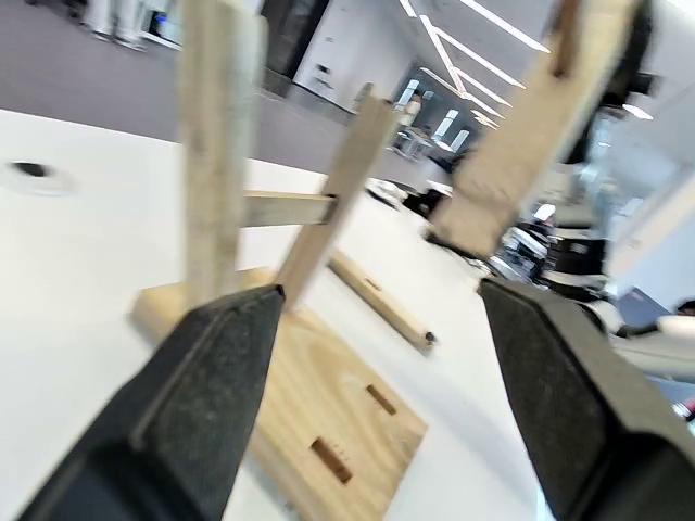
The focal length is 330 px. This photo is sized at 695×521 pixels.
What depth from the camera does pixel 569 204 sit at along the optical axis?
0.375m

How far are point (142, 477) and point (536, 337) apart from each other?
0.072 m

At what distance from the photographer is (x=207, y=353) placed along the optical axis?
6.0 centimetres

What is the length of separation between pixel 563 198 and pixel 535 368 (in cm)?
36.5

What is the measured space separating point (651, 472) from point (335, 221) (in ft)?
0.814

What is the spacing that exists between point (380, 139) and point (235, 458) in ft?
0.731

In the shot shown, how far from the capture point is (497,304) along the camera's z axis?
0.287 ft

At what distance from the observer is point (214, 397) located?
62mm

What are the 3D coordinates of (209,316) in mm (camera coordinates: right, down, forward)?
(-32, 8, 67)

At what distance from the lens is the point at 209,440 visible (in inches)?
2.38

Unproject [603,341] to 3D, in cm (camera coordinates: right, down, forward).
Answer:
(4.3, 1.2, 6.1)

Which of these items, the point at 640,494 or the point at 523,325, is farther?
the point at 523,325

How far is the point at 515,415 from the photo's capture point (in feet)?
0.259

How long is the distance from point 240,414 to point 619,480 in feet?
0.231

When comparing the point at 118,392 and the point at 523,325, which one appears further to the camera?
the point at 523,325

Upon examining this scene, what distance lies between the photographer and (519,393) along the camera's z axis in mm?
75

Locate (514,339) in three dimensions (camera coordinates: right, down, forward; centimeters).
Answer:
(3.5, 1.5, 7.8)

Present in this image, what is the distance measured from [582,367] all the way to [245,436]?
0.071m

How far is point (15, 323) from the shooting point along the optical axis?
0.733 ft

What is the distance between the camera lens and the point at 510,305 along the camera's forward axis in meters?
0.079
